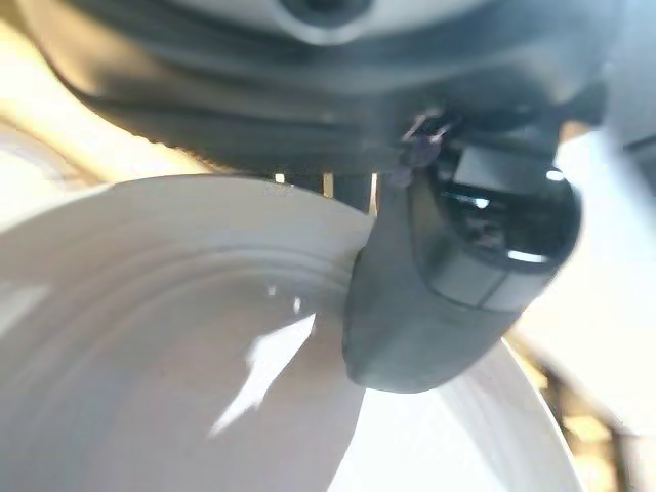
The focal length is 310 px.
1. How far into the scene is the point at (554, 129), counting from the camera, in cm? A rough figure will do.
5cm
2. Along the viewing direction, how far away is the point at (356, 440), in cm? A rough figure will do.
11cm
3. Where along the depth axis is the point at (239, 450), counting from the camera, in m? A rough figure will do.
0.10m
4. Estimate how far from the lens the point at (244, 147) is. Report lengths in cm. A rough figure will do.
7cm
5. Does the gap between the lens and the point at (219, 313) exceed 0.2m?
no
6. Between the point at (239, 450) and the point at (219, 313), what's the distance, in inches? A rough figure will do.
2in
